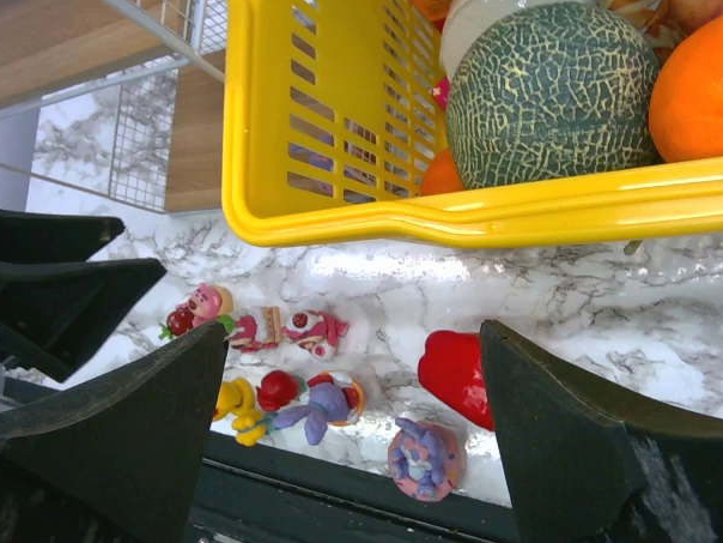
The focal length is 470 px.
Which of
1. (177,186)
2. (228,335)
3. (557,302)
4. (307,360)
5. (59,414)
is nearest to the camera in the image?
(59,414)

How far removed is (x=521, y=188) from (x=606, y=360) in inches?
9.84

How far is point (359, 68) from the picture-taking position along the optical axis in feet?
1.005

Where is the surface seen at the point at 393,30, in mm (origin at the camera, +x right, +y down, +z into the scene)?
(24, -182, 352)

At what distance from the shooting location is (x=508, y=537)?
0.369m

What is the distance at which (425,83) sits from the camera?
40.0 centimetres

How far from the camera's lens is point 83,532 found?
77 millimetres

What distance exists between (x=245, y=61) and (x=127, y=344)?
481 millimetres

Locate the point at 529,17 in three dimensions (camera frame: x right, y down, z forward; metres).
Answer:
(0.083, -0.126, 0.229)

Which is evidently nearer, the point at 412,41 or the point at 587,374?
the point at 587,374

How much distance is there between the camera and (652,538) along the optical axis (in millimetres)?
62

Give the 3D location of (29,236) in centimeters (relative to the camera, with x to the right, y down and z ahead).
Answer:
(-22.9, -2.4, 32.4)

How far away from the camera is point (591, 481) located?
2.89 inches

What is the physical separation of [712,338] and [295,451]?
36.6 centimetres

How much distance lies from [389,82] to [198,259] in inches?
12.66

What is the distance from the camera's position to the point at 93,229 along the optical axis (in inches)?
13.73

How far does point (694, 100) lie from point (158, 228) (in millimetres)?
559

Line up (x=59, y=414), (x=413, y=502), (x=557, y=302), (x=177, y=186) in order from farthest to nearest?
(x=177, y=186) > (x=413, y=502) > (x=557, y=302) > (x=59, y=414)

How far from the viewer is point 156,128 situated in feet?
2.000

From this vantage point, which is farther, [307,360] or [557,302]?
[307,360]

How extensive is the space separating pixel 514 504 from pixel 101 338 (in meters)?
0.260

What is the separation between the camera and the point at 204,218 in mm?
553

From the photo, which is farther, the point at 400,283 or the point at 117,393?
the point at 400,283
